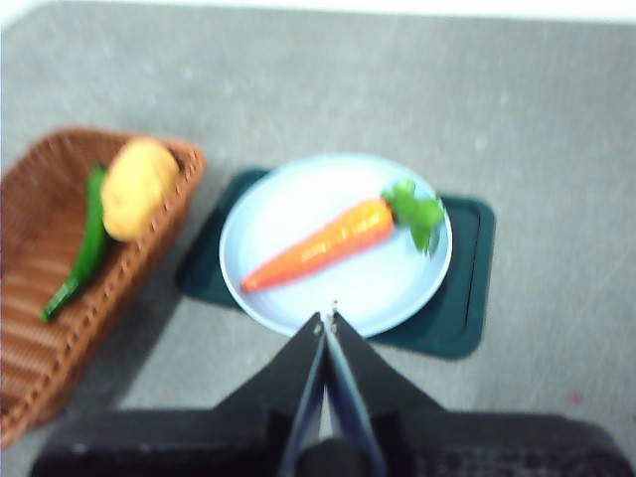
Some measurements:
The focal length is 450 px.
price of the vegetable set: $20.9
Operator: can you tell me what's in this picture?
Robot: a gripper is reaching toward a pale plate with a toy-looking carrot on a dark green tray or mat, next to a brown basket holding a long green vegetable and a lumpy yellow-orange item, all on a grey surface.
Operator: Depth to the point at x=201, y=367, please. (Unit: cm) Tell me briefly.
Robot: 36 centimeters, roughly.
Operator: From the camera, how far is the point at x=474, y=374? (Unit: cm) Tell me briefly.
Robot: Roughly 33 centimeters.
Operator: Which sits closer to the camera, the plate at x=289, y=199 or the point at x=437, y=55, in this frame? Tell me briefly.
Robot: I'd say the plate at x=289, y=199.
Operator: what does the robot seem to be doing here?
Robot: it looks like it's moving play food between the basket and the plate.
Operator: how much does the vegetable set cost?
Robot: the vegetable set costs $20.9.
